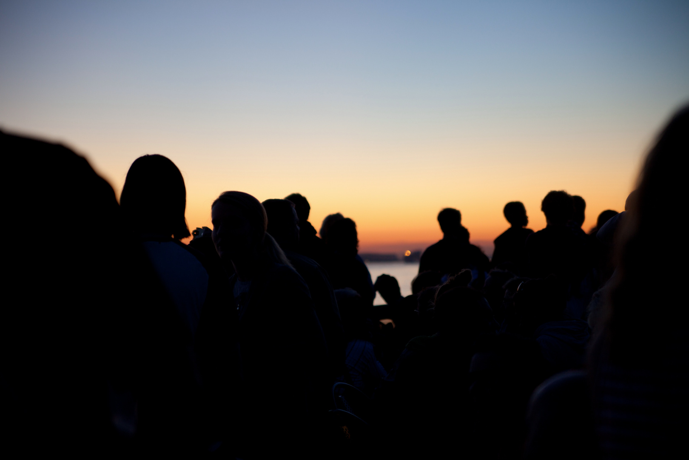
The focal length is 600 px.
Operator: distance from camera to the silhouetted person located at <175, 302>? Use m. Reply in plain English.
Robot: That's 1.80 meters.
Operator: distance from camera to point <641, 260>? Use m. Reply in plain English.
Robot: That's 1.28 meters.
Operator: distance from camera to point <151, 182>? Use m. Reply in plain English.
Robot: That's 1.95 meters.
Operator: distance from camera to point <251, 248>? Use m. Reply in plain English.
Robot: That's 2.47 meters.
